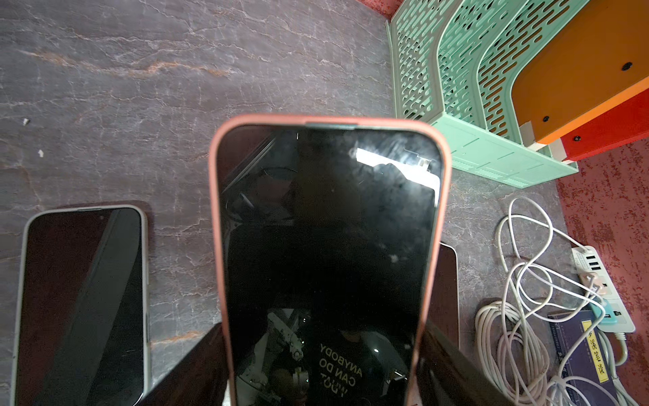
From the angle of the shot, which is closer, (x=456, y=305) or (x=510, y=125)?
(x=456, y=305)

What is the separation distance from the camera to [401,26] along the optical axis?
40.4 centimetres

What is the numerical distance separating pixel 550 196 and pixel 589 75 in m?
0.325

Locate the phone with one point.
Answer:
[327,218]

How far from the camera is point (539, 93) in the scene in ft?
1.137

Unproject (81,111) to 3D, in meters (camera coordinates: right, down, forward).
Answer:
(-0.226, -0.079, 0.213)

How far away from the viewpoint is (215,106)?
266 millimetres

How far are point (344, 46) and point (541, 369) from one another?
55.3 centimetres

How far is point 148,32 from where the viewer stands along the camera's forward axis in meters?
0.257

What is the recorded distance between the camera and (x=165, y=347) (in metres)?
0.191

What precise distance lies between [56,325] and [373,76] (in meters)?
0.458

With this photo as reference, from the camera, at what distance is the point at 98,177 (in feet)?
0.672

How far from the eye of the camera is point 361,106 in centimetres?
35.8

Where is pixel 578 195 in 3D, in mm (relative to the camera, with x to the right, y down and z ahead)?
(632, -13, 558)

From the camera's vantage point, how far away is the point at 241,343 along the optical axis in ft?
0.279

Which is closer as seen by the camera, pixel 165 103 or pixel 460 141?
pixel 165 103

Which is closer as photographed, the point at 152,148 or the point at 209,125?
the point at 152,148

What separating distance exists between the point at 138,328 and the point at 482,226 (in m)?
0.485
